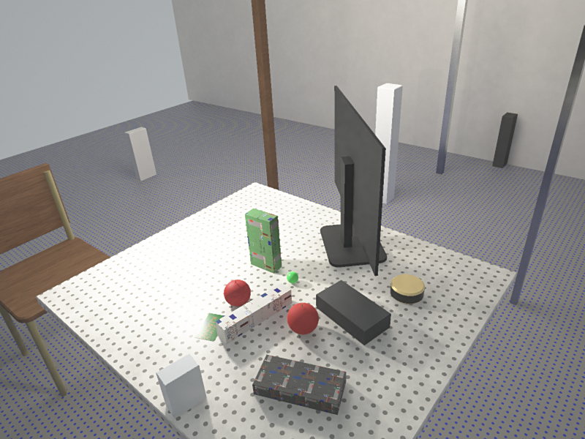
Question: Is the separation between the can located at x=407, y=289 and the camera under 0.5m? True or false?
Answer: false

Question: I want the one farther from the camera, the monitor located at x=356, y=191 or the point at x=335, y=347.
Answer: the monitor located at x=356, y=191

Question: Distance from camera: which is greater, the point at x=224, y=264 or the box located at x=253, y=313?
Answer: the point at x=224, y=264

